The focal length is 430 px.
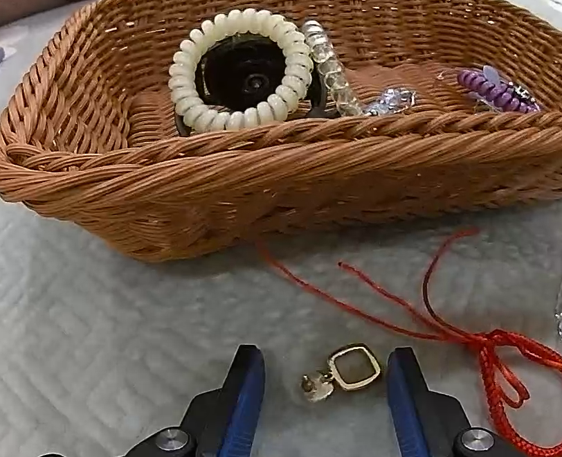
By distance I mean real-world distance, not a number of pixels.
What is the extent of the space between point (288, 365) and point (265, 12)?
0.426 feet

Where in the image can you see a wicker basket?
[339, 190]

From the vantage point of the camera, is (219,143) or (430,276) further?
(430,276)

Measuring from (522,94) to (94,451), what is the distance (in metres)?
0.252

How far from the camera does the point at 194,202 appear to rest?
116 millimetres

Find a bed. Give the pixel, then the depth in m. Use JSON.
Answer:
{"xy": [14, 300], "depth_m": 0.145}

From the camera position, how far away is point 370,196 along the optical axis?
138 mm

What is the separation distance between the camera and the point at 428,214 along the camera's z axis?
0.167 metres

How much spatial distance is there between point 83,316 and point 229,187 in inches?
3.28

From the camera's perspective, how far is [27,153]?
0.323 ft

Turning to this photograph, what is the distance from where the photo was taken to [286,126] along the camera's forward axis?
10.4 cm

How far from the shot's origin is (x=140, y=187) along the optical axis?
9.4cm

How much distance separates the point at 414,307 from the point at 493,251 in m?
0.050

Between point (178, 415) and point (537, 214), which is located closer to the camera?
point (178, 415)

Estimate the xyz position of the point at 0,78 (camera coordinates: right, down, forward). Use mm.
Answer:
(-250, -132, 301)

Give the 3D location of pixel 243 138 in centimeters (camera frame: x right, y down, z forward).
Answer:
(-0.9, -2.2, 10.2)

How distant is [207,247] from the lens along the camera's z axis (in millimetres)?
150

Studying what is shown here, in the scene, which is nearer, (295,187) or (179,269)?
(295,187)

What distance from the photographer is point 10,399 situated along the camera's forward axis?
0.382 feet
